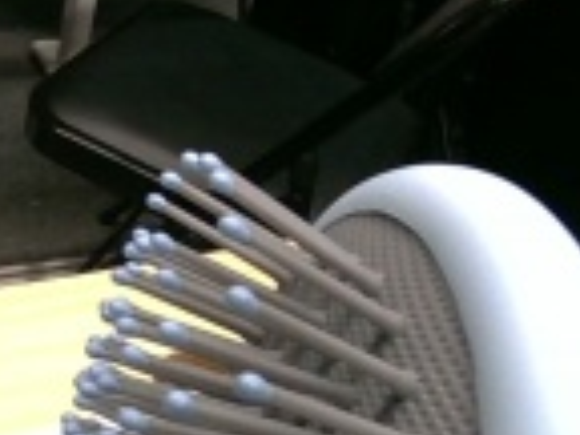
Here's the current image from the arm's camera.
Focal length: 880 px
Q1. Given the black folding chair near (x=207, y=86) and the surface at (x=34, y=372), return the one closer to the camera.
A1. The surface at (x=34, y=372)

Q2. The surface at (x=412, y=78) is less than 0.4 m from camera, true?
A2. No

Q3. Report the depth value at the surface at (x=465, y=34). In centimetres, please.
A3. 72.2 cm

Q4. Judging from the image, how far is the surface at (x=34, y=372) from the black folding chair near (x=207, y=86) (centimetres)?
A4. 68.8 cm

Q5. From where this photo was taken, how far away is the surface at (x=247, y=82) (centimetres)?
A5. 105.6 cm

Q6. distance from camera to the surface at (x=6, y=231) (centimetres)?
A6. 137.8 cm

